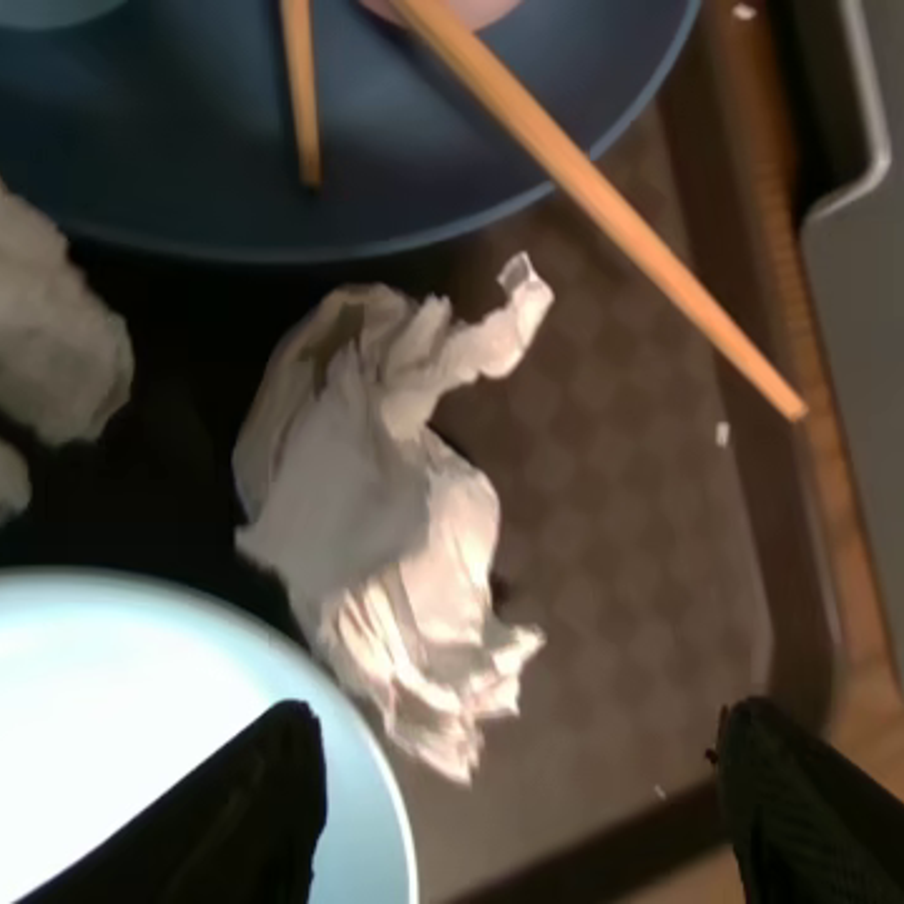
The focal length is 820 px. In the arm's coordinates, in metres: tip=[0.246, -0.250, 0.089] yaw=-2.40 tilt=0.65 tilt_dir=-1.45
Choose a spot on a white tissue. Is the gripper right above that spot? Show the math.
White tissue: at (423, 624)
Spot straight below the gripper: (368, 647)
Gap right in the picture: about 0.011 m
Gap up in the picture: about 0.005 m
Picture right, in the arm's axes = (cos(yaw), sin(yaw)) = (cos(-2.40), sin(-2.40)) = (-0.737, -0.675)
Picture up, in the arm's axes = (-sin(yaw), cos(yaw)) = (0.675, -0.737)
Move = gap right * picture right + gap up * picture up = 0.011 * (-0.737, -0.675) + 0.005 * (0.675, -0.737) = (-0.005, -0.011) m
Target = tip + move = (0.246, -0.250) + (-0.005, -0.011) = (0.241, -0.261) m
Distance to move = sqrt((-0.005)^2 + (-0.011)^2) = 0.012 m
Lined up (within 0.02 m)? 0.012 < 0.02, so yes
